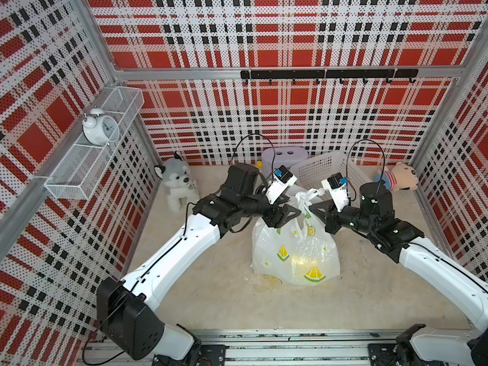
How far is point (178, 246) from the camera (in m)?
0.477
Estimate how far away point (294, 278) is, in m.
0.834
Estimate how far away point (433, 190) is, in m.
1.133
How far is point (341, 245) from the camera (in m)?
0.987
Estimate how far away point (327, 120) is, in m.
1.108
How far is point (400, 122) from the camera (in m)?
1.100
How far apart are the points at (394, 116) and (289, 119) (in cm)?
42.7
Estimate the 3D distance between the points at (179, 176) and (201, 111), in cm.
28.1
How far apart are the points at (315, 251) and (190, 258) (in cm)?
45.0
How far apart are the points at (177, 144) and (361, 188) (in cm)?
87.2
